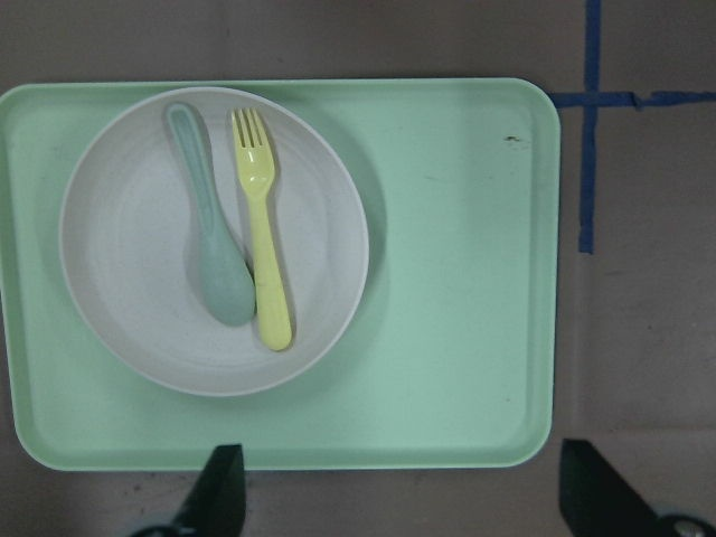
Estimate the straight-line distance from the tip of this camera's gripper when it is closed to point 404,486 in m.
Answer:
0.214

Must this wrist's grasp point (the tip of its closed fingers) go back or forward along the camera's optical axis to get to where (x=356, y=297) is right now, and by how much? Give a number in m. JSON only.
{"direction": "forward", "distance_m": 0.168}

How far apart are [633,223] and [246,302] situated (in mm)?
256

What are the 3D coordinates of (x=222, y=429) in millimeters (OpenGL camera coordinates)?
(-95, -110, -346)

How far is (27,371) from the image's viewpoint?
338 mm

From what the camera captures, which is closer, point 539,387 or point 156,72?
point 156,72

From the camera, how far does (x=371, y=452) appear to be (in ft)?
1.147

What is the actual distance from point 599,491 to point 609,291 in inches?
9.63

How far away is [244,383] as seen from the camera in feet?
1.111

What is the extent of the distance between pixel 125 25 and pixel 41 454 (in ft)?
0.928

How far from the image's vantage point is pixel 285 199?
1.070 ft

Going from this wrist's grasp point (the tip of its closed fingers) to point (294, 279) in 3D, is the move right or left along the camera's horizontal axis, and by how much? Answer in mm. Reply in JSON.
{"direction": "left", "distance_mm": 56}

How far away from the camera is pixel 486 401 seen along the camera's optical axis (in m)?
0.347

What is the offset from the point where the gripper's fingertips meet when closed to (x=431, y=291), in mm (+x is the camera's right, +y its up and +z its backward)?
(32, 43, -177)

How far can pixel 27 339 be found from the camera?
337 millimetres

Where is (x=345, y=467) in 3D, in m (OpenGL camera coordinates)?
(-0.013, -0.137, -0.350)

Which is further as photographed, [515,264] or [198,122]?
[515,264]

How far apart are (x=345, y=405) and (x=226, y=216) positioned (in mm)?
146

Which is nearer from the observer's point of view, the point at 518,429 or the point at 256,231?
the point at 256,231

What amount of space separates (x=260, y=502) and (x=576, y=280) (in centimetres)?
26.0

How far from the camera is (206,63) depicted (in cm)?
31.8

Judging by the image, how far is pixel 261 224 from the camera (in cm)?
31.6

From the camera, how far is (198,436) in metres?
0.346

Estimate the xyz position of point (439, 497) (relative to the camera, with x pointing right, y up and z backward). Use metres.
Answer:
(0.051, -0.159, -0.354)

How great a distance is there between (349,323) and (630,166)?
207 millimetres
